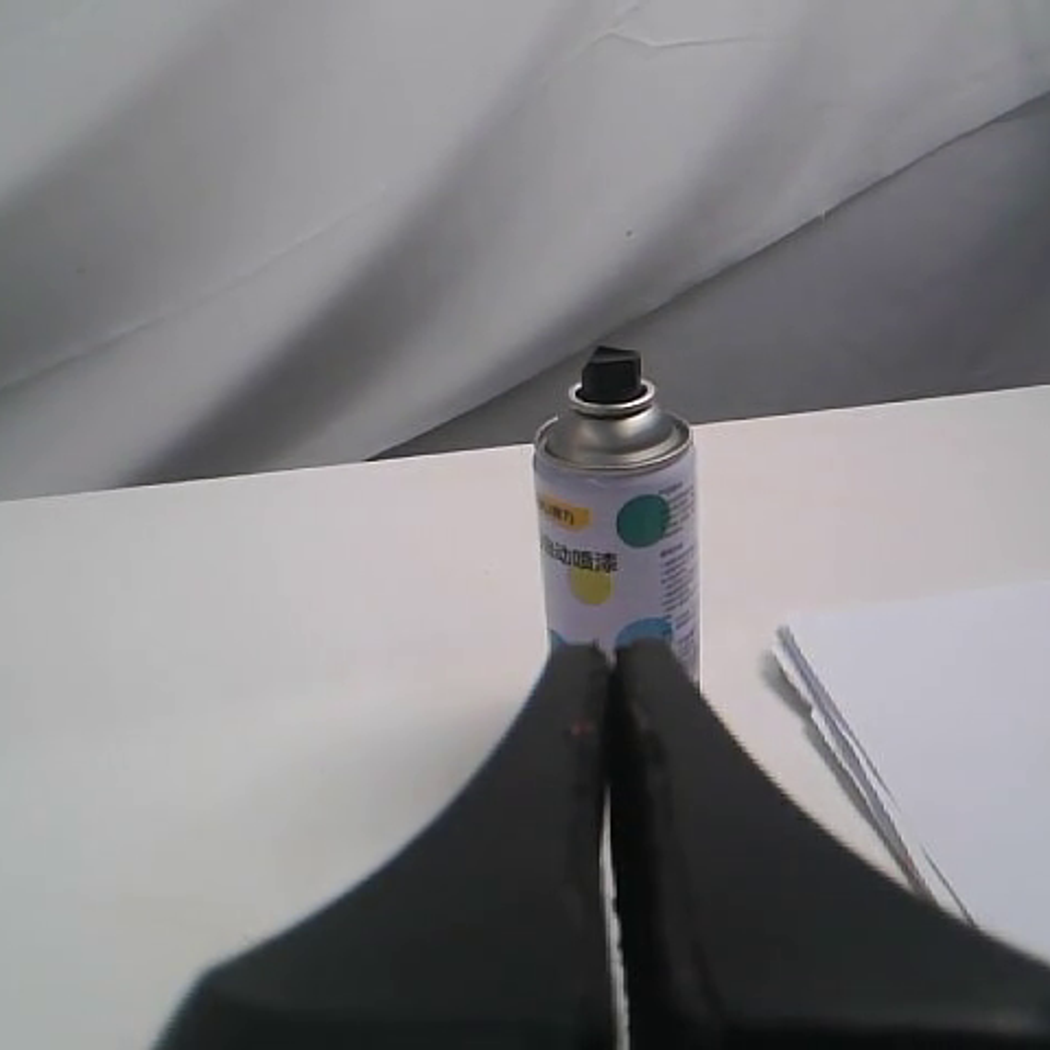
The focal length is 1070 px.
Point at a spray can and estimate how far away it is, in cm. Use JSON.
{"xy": [617, 550], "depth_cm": 38.7}
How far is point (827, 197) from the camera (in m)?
0.95
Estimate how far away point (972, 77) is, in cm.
92.8
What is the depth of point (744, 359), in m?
1.01
